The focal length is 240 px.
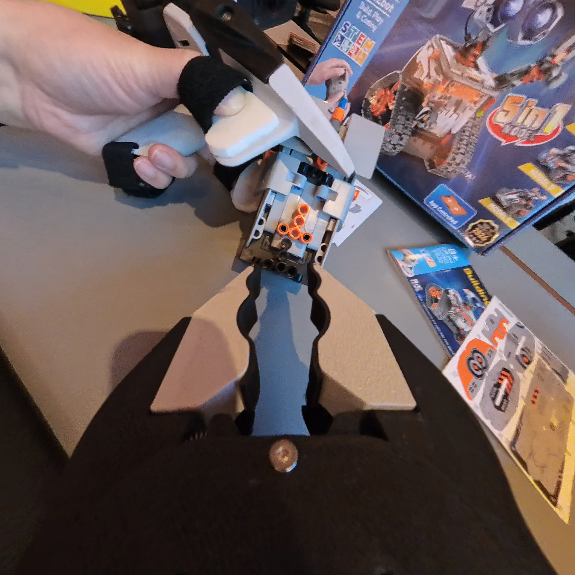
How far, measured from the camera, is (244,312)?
0.324 ft

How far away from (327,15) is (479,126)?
5223mm

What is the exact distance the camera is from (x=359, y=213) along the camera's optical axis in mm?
285

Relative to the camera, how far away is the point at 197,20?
0.421 ft

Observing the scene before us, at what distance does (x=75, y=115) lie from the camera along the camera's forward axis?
0.140 meters

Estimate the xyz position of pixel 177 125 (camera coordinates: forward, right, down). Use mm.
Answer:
(160, -73, -108)

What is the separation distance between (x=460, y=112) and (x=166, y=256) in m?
0.331

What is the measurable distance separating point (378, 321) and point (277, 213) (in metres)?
0.100

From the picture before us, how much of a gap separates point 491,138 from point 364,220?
150 millimetres

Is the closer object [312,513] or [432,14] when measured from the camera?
[312,513]

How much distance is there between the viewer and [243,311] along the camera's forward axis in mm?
98

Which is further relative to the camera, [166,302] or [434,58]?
[434,58]

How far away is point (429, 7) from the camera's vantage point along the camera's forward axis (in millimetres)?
247

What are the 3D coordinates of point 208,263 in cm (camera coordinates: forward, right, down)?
(18.7, -6.1, -1.9)

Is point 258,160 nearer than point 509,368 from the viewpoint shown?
Yes

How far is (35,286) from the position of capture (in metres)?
0.141

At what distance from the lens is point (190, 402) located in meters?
0.064

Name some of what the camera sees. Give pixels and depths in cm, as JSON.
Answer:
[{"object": "sticker sheet", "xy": [513, 389], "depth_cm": 22.9}, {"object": "model", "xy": [295, 217], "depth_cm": 15.3}, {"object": "booklet", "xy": [445, 295], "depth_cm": 26.2}, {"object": "grey table", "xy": [93, 264], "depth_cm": 15.8}]
